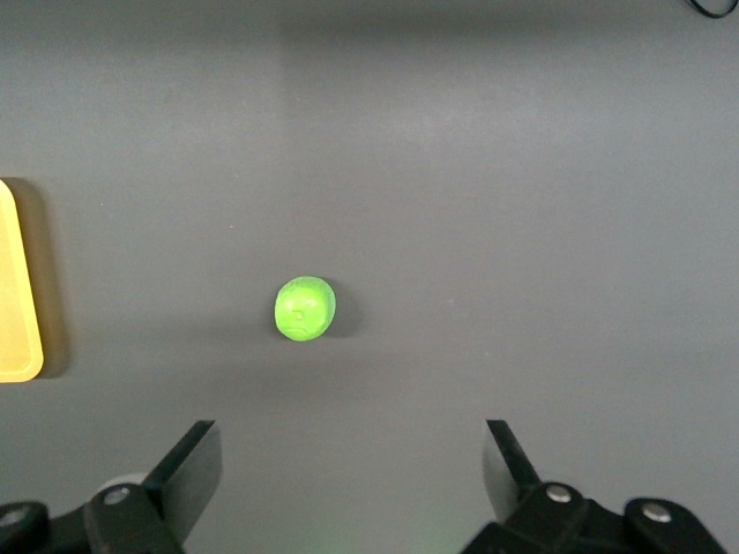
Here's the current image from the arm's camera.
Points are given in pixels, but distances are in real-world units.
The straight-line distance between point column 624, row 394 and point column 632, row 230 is 0.222 m.
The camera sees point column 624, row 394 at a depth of 0.601 m.
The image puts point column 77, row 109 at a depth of 0.533 m.
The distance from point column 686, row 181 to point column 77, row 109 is 0.747 m.
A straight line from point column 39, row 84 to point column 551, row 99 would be 0.610 m long.
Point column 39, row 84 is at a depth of 0.528 m.
